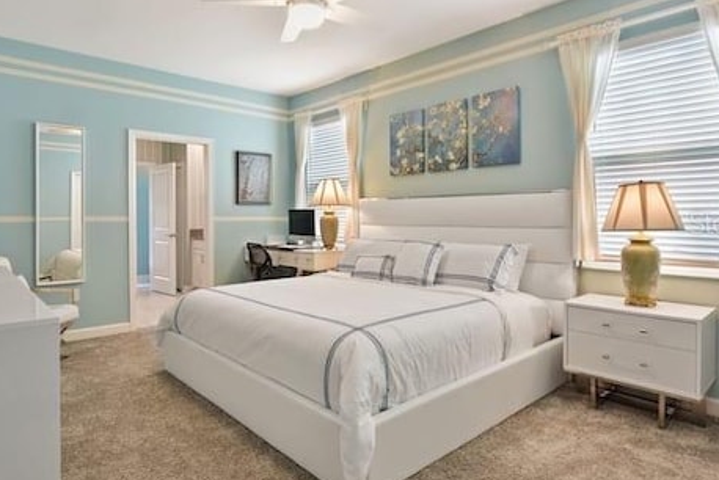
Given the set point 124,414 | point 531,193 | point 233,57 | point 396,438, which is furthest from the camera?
point 233,57

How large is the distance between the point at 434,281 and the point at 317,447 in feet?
5.67

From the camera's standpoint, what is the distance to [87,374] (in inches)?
126

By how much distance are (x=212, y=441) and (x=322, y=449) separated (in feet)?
2.31

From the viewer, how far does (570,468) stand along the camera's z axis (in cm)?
222

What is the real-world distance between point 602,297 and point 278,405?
2214 millimetres

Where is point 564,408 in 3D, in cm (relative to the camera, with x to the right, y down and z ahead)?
(122, 101, 289)

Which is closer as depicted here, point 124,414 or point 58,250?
point 124,414

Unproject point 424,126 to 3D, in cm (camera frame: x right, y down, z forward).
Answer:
(60, -109, 429)

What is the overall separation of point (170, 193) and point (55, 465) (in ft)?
19.1

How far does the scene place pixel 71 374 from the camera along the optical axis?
10.4 feet

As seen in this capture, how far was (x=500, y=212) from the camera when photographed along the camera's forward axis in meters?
3.66

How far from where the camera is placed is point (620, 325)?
9.03ft

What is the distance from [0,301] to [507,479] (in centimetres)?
218

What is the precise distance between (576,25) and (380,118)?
195cm

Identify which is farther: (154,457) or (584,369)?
(584,369)

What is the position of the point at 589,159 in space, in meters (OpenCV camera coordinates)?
(1.58, -0.57, 3.26)

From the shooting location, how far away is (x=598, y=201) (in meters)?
3.29

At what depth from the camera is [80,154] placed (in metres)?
4.06

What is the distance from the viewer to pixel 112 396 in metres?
2.82

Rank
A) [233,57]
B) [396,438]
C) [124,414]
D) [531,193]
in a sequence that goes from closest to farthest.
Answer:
[396,438] → [124,414] → [531,193] → [233,57]

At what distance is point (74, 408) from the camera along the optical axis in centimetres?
262

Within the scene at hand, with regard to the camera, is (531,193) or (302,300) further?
(531,193)
